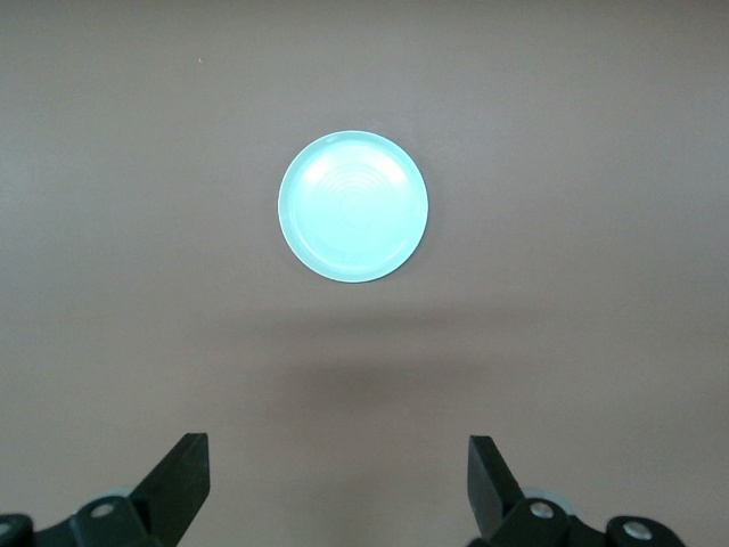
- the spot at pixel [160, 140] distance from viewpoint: 55.5 centimeters
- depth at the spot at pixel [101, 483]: 62.2 centimeters
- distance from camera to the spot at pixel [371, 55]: 53.1 centimeters
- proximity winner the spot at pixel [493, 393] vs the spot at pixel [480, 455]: The spot at pixel [480, 455]
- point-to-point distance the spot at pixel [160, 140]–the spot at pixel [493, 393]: 54.0 centimeters
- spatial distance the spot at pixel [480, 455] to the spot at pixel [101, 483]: 68.3 centimeters
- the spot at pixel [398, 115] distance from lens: 54.0 centimeters
